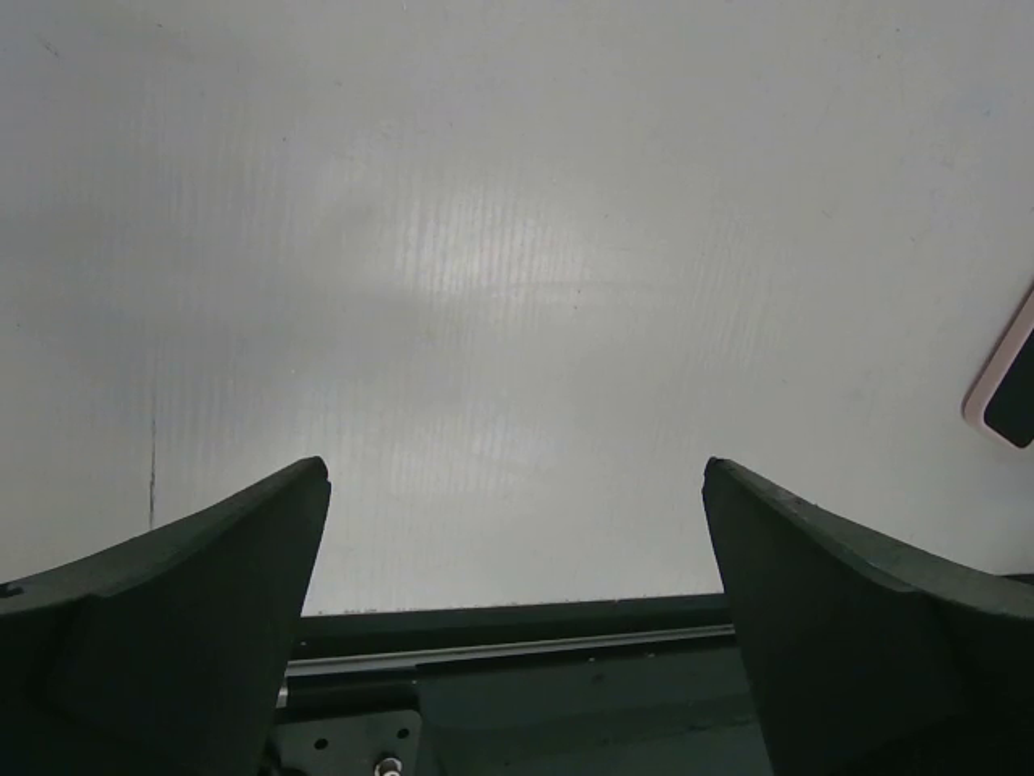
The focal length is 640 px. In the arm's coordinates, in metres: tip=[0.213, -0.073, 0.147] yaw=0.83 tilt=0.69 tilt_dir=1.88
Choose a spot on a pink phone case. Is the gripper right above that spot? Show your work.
Pink phone case: pixel (978, 403)
Spot straight below the gripper: (396, 350)
Gap right in the picture ~ 0.367 m
Gap up in the picture ~ -0.064 m
Picture right, in the arm's axes = (cos(yaw), sin(yaw)) = (cos(0.83), sin(0.83)) = (0.675, 0.738)
Picture up, in the arm's axes = (-sin(yaw), cos(yaw)) = (-0.738, 0.675)
Move = gap right * picture right + gap up * picture up = 0.367 * (0.675, 0.738) + (-0.064) * (-0.738, 0.675) = (0.295, 0.228) m
New position = tip + move = (0.213, -0.073) + (0.295, 0.228) = (0.508, 0.155) m
Distance to move = sqrt(0.295**2 + 0.228**2) = 0.373 m
Lined up (within 0.02 m)? 0.373 >= 0.02, so no
